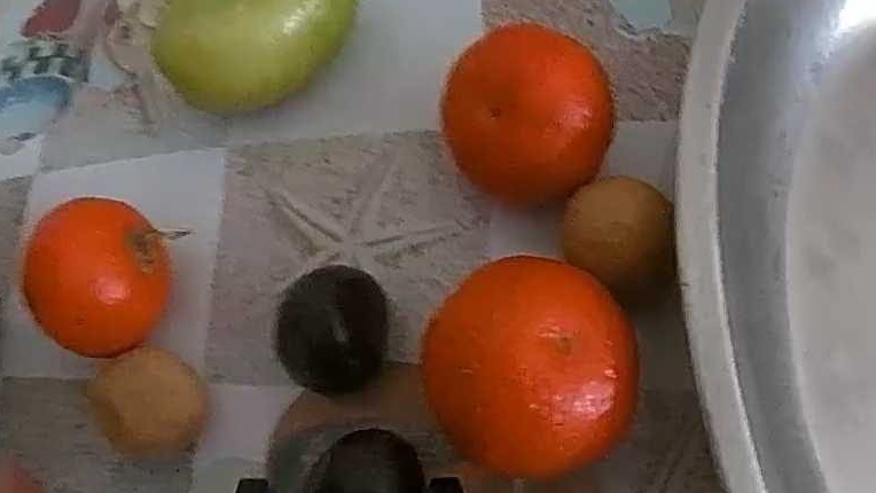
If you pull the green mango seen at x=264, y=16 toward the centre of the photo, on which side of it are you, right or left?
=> Right
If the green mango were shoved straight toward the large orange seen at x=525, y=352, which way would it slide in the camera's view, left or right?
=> Right
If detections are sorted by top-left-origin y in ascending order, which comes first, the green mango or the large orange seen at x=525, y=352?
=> The green mango
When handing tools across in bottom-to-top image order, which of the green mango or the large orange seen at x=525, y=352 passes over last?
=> The green mango
